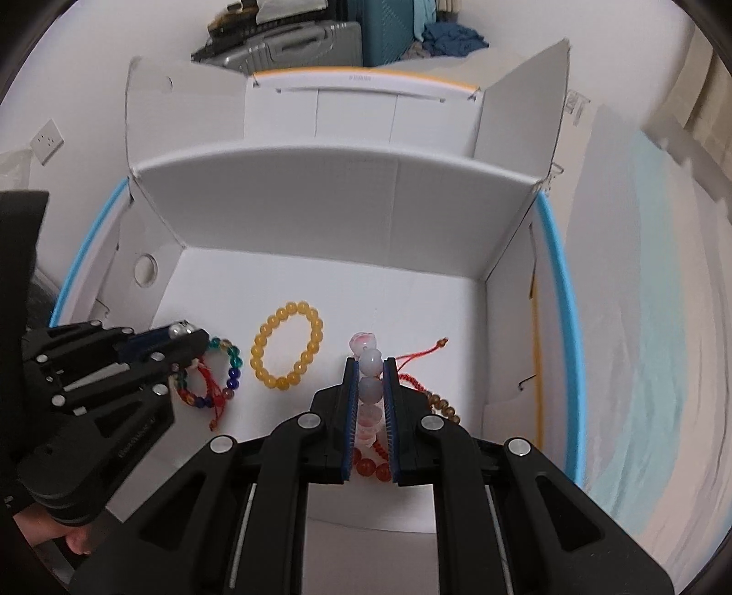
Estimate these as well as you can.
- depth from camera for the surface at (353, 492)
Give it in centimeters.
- It's roughly 16.9 centimeters from the lens.
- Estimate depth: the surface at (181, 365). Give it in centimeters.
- I'd say 12.6 centimeters.
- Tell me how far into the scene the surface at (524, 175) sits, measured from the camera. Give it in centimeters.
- About 15.1 centimeters from the camera.
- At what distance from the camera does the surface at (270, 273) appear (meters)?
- Maybe 0.250 meters.
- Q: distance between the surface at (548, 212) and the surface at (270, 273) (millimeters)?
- 231 millimeters
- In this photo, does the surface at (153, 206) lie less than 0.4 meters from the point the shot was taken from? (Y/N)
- Y
